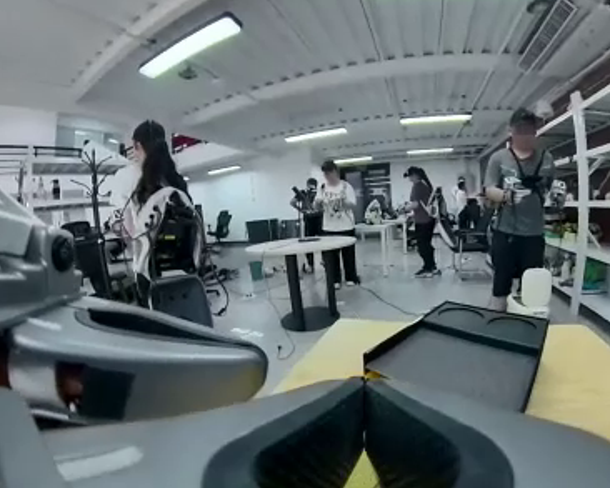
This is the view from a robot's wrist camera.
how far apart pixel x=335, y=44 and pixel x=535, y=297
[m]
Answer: Around 11.513 m, point to point.
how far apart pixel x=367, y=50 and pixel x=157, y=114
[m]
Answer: Around 12.575 m, point to point.
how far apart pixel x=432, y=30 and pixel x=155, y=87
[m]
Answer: Around 12.859 m, point to point.
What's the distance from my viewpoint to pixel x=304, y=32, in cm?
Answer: About 847.4 cm from the camera.
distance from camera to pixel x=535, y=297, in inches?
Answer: Roughly 151.3 in.
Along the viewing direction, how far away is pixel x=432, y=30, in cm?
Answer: Roughly 751.9 cm.
